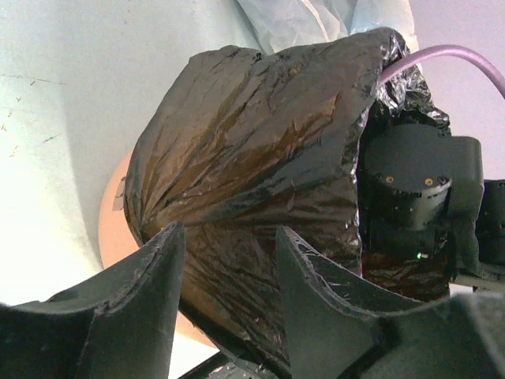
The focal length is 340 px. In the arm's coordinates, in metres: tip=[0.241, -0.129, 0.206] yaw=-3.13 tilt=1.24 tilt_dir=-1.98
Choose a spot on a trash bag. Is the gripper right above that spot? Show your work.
Trash bag: at (245, 161)
Where the gripper would land: (198, 232)
Gap right in the picture: about 0.004 m
Gap up in the picture: about 0.031 m
Picture right, in the arm's axes = (cos(yaw), sin(yaw)) = (cos(-3.13), sin(-3.13)) = (-1.000, -0.012)
Picture up, in the arm's axes = (-sin(yaw), cos(yaw)) = (0.012, -1.000)
Move = gap right * picture right + gap up * picture up = 0.004 * (-1.000, -0.012) + 0.031 * (0.012, -1.000) = (-0.004, -0.031) m
Goal = tip + move = (0.241, -0.129) + (-0.004, -0.031) = (0.237, -0.160) m
Distance to move = sqrt((-0.004)^2 + (-0.031)^2) = 0.031 m
Lined up (within 0.02 m)? 0.031 >= 0.02, so no
